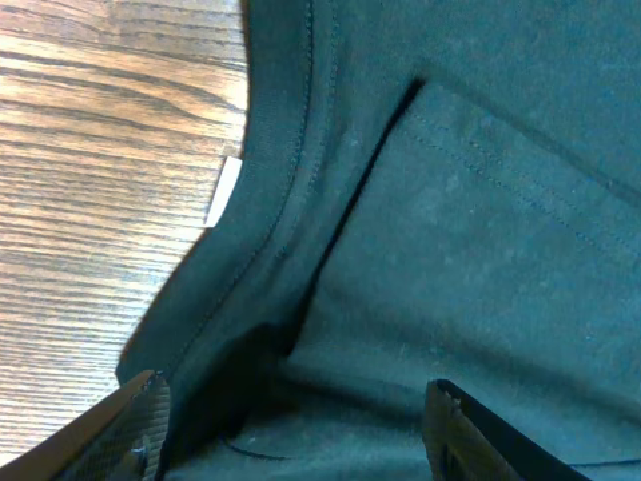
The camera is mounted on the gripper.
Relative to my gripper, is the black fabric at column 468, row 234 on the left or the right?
Right.
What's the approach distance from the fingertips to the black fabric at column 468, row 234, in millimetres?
81 mm.
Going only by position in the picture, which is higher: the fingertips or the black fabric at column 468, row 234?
The black fabric at column 468, row 234.
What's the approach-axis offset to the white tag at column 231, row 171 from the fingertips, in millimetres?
76 mm.
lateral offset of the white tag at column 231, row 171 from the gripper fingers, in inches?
0.9 in left.
